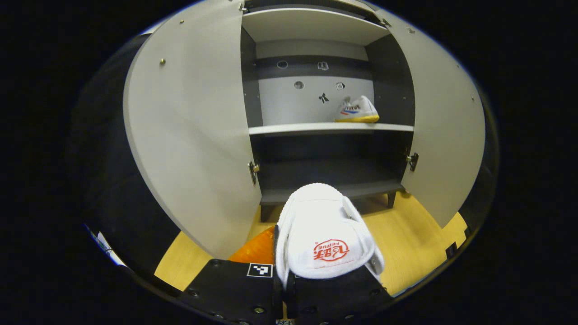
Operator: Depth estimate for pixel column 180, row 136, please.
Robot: around 109 mm
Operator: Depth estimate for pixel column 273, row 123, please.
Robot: around 547 mm
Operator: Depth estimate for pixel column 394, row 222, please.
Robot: around 317 mm
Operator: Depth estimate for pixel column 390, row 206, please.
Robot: around 371 mm
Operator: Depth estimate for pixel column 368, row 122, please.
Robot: around 277 mm
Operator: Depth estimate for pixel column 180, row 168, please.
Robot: around 109 mm
